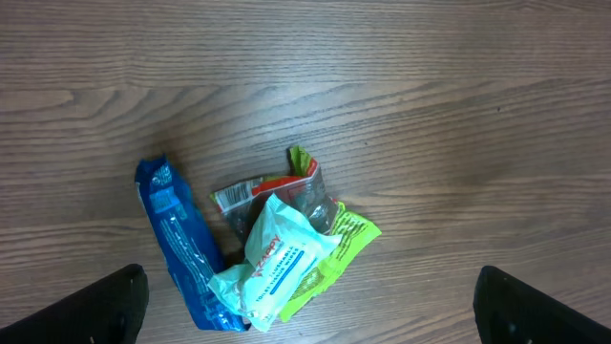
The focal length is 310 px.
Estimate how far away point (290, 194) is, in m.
0.281
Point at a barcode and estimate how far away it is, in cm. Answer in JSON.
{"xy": [234, 195], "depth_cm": 30.4}
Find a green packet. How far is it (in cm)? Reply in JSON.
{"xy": [353, 225], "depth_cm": 34.3}
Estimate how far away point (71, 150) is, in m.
0.288
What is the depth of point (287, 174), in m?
0.330
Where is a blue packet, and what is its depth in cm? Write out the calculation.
Pixel: (192, 253)
Edge pixels: (165, 257), (212, 237)
Size in pixels = √((212 − 165)² + (257 − 237)²) = 51 px
Actual size ≈ 4.5 cm
Depth = focal length × actual size ÷ size in pixels = 310 × 4.5 ÷ 51 = 27.4 cm
